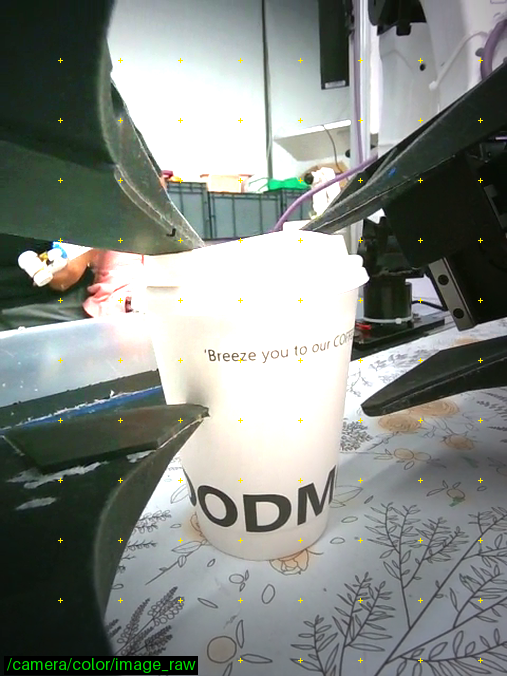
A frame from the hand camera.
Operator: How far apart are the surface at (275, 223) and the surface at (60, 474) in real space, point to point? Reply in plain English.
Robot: A string stretched from the surface at (275, 223) to the surface at (60, 474) would measure 9.9 feet.
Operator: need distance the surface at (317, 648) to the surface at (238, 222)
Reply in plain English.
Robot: The direct distance between the surface at (317, 648) and the surface at (238, 222) works out to 9.1 feet.
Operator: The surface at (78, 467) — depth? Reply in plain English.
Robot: The distance from the camera to the surface at (78, 467) comes out to 0.3 feet.
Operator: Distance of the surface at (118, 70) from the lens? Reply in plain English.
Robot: The depth of the surface at (118, 70) is 8.2 feet.
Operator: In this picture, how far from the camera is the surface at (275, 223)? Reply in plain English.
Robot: The camera depth at the surface at (275, 223) is 9.7 feet.
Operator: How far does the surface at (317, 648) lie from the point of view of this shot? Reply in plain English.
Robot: The surface at (317, 648) appears at a camera distance of 0.4 feet.
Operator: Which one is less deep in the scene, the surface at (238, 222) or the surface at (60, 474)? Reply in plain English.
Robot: In this photo, of the surface at (238, 222) and the surface at (60, 474), the one closer to the camera is the surface at (60, 474).
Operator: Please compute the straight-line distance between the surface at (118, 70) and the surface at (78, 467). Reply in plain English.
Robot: The vector from the surface at (118, 70) to the surface at (78, 467) has a length of 10.0 feet.
